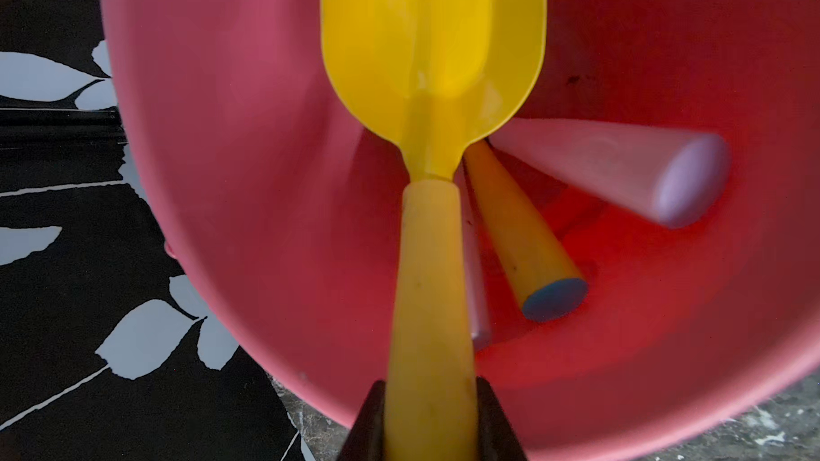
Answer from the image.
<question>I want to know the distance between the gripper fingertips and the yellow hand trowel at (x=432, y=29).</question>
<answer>10.9 centimeters</answer>
